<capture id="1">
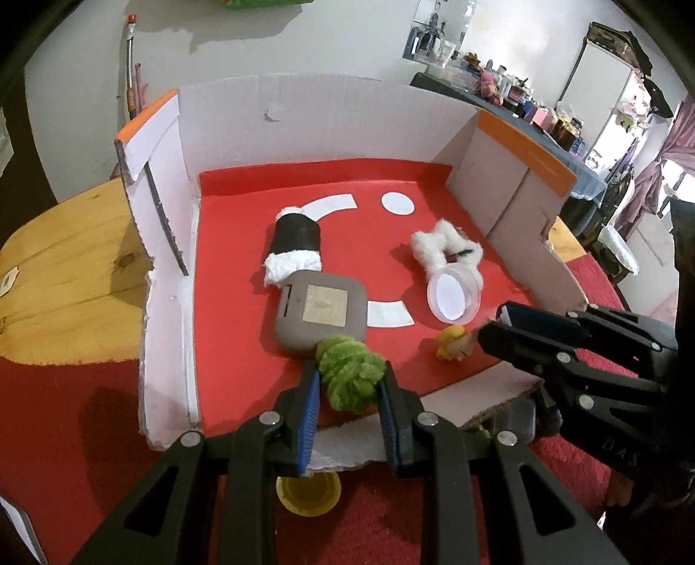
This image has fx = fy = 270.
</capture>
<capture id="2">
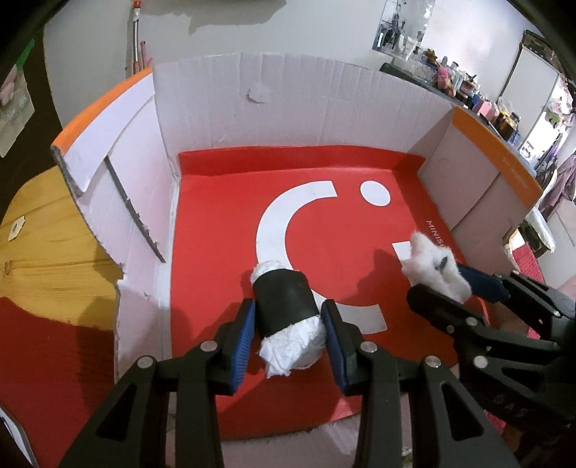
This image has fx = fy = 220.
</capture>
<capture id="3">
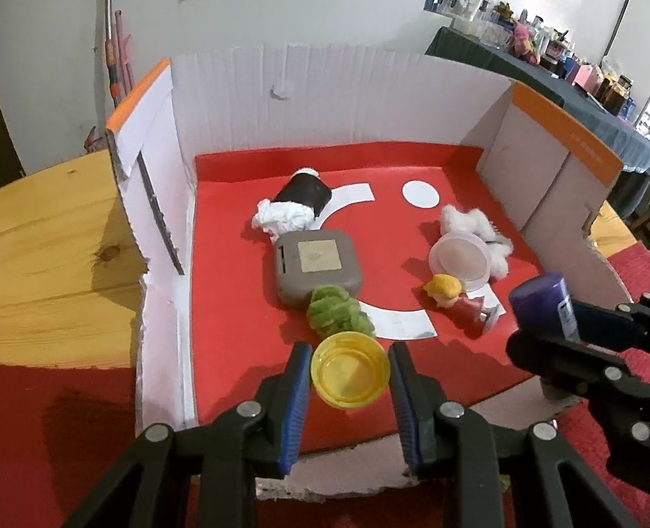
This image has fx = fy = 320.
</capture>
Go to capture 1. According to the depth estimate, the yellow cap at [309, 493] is 102 mm from the camera.
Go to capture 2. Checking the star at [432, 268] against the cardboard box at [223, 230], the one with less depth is the star.
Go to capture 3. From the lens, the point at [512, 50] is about 841 mm away.
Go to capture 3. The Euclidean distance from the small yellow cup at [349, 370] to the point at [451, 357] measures 78 mm.
